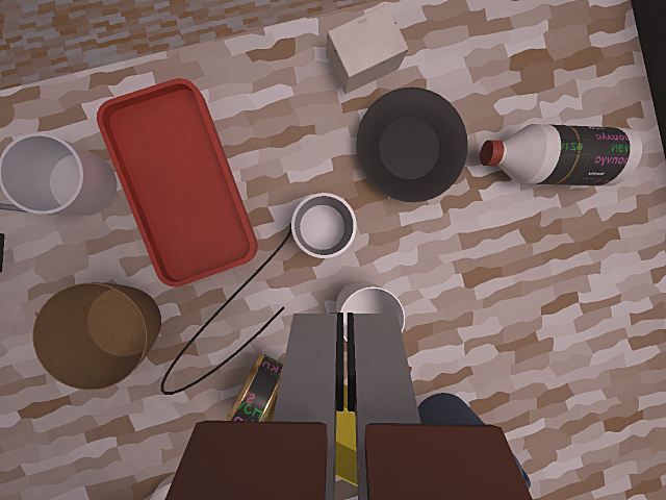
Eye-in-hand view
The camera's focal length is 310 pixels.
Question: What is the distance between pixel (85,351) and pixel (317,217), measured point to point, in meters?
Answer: about 0.320 m

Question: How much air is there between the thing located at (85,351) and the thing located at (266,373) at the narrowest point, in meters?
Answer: about 0.109 m

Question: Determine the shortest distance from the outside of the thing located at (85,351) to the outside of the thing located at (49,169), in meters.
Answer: about 0.077 m

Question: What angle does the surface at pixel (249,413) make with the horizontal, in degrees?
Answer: about 2°

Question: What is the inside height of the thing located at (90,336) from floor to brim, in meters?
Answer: about 0.059 m

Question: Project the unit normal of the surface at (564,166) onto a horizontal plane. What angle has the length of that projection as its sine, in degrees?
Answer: about 35°

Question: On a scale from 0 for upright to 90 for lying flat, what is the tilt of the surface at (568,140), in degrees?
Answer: about 76°

